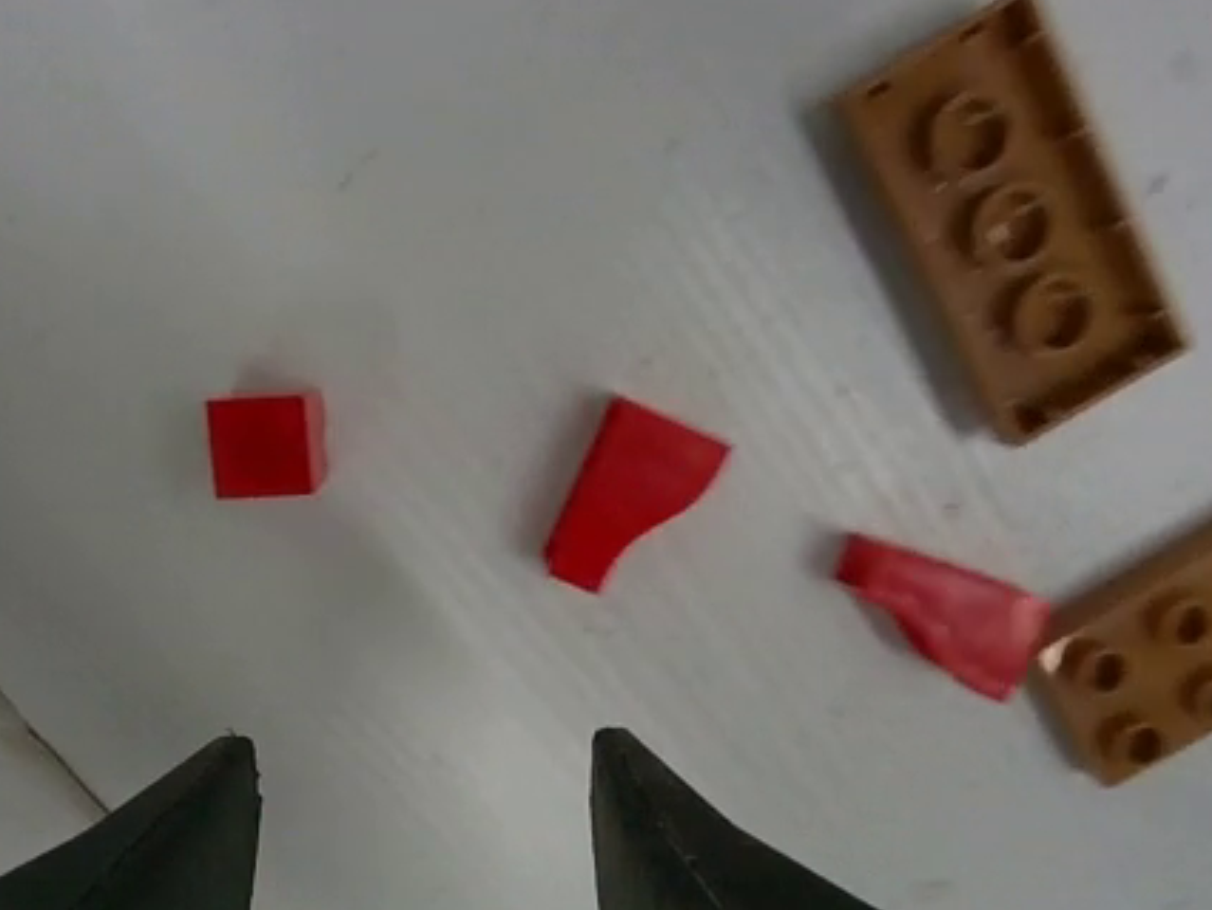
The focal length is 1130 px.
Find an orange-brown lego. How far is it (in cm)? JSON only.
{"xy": [974, 132], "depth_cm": 17.6}
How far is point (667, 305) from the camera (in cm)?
19.0
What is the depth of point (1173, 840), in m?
0.216
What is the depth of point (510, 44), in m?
0.180
